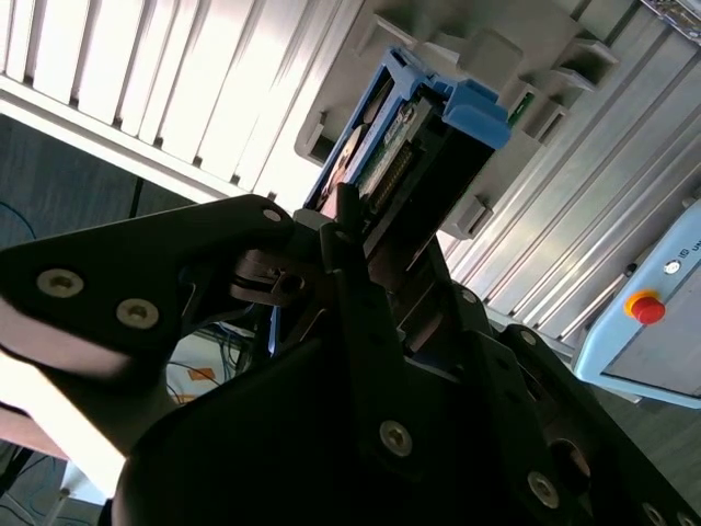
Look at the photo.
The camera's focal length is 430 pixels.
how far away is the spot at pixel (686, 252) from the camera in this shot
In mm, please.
I'd say 437mm.
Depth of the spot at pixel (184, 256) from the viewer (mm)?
Around 86mm.
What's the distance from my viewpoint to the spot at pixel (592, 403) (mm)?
Around 102mm.
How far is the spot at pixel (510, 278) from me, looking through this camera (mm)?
About 499mm.
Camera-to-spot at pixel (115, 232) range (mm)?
Somewhere near 83mm.
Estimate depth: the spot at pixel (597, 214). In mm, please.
About 458mm.
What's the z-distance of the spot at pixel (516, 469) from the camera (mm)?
That's 70mm.
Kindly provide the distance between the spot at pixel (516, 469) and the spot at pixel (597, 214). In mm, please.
It comes to 462mm.
